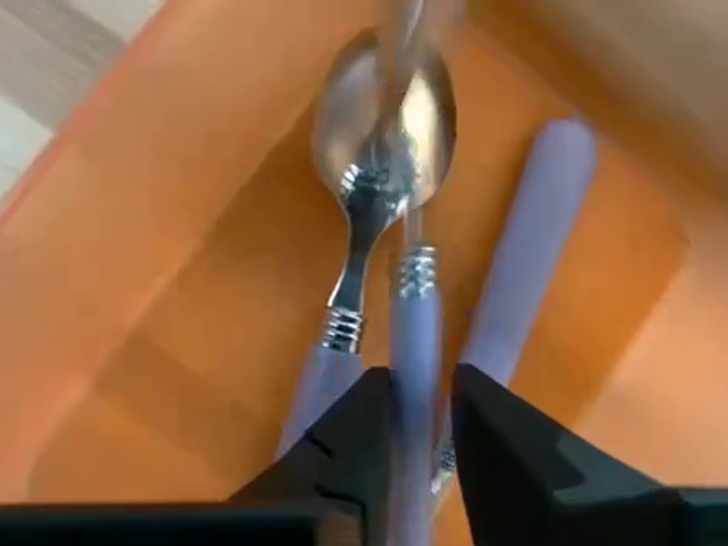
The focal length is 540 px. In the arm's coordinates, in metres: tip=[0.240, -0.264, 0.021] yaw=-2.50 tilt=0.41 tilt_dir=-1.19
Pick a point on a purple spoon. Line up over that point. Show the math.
Purple spoon: at (410, 314)
Where the gripper would land: (420, 385)
Gap right in the picture ≈ -0.001 m
Gap up in the picture ≈ 0.016 m
Picture right, in the arm's axes = (cos(yaw), sin(yaw)) = (cos(-2.50), sin(-2.50)) = (-0.801, -0.598)
Picture up, in the arm's axes = (-sin(yaw), cos(yaw)) = (0.598, -0.801)
Move = gap right · picture right + gap up · picture up = -0.001 · (-0.801, -0.598) + 0.016 · (0.598, -0.801) = (0.010, -0.012) m
Goal = tip + move = (0.240, -0.264) + (0.010, -0.012) = (0.250, -0.276) m
Length of the move = √(0.010² + (-0.012)²) = 0.016 m
Already lined up (within 0.02 m)? 0.016 < 0.02, so yes
